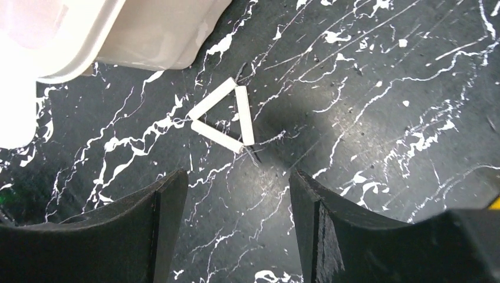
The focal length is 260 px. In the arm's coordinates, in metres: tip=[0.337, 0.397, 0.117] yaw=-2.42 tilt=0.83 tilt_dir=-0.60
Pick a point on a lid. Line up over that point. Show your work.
Lid: at (37, 38)
Where the gripper would land: (267, 155)
Gap right in the image ≈ -0.087 m
Gap up in the image ≈ 0.070 m
Image right, in the arm's axes = (cos(yaw), sin(yaw)) = (cos(-2.42), sin(-2.42)) = (-0.751, -0.661)
Image up, in the arm's axes = (-sin(yaw), cos(yaw)) = (0.661, -0.751)
Move = gap right × image right + gap up × image up = -0.087 × (-0.751, -0.661) + 0.070 × (0.661, -0.751) = (0.112, 0.005) m
Target = tip + move = (0.337, 0.397) + (0.112, 0.005) = (0.449, 0.402) m
Length of the move = √(0.112² + 0.005²) = 0.112 m
Lined up to begin with (within 0.02 m)? 0.112 ≥ 0.02, so no
